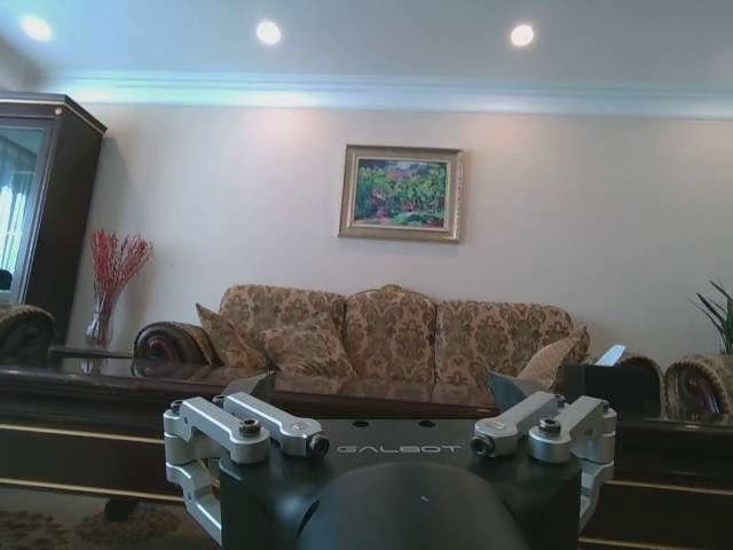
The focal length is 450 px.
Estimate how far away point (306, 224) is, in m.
3.07
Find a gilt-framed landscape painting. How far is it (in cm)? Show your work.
Location: (402, 190)
Edge pixels: (342, 190), (463, 196)
Size in the image = sqrt((463 - 342)**2 + (196 - 190)**2) = 121 px
True size ~ 82.1 cm
Depth = focal length * true size / size in the image = 450 * 82.1 / 121 = 305.3 cm
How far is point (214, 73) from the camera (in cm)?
327.9
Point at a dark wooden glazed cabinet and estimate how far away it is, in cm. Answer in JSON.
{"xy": [34, 217], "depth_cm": 276.9}
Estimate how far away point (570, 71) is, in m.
2.96
